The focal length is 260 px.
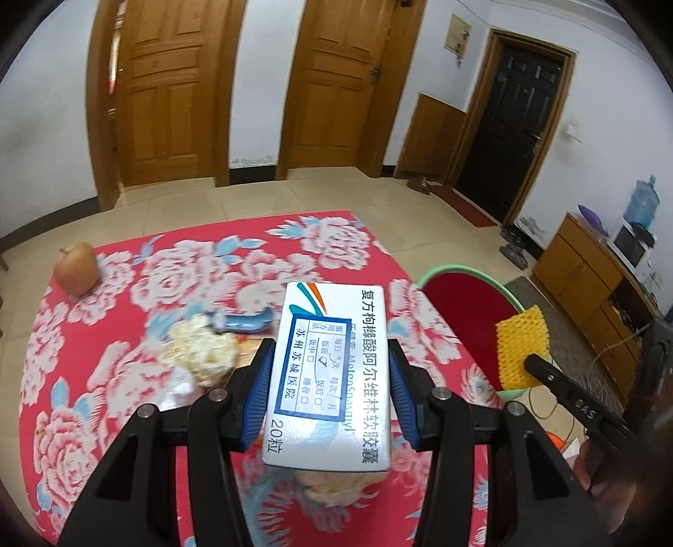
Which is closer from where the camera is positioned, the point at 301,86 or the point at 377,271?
the point at 377,271

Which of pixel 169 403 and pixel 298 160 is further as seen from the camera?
pixel 298 160

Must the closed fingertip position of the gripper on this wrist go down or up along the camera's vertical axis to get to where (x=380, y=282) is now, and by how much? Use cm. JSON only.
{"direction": "up", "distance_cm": 2.9}

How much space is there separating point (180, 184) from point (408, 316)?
187.9cm

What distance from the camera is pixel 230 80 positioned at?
1.133 m

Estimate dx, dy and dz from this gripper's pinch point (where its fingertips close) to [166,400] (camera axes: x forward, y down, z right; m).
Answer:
(0.019, 0.057, -0.126)

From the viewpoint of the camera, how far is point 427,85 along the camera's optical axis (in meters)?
1.696

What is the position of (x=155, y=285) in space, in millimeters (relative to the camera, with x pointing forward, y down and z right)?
(263, 8, -218)

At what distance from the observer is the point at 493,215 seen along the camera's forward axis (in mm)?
2272

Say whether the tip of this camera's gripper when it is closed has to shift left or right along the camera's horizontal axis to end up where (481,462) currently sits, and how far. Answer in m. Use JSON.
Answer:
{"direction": "right", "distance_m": 0.146}

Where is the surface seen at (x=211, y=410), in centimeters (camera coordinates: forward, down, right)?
(6.3, 3.9, -3.6)

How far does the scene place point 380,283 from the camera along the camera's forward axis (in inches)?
13.43

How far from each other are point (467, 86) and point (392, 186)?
4.724 feet

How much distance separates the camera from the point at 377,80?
5.734ft

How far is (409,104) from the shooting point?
179.9 cm

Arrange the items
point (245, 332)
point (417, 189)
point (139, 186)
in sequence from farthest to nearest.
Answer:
1. point (417, 189)
2. point (139, 186)
3. point (245, 332)

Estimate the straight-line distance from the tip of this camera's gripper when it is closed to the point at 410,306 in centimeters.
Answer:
21.4

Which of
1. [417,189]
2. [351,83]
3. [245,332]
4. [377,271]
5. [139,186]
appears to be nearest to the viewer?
[245,332]

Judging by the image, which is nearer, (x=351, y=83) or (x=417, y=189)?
(x=351, y=83)

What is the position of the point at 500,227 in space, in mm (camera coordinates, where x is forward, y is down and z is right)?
(2139, -510, 1650)

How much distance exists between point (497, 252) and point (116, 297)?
7.020 feet

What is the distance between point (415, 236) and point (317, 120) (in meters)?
1.235

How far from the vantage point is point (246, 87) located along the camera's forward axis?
1.211 m

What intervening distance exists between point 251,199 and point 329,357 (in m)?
1.620

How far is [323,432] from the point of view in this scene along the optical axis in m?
0.082

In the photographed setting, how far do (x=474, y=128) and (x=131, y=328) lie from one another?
9.965ft

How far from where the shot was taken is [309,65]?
1421mm
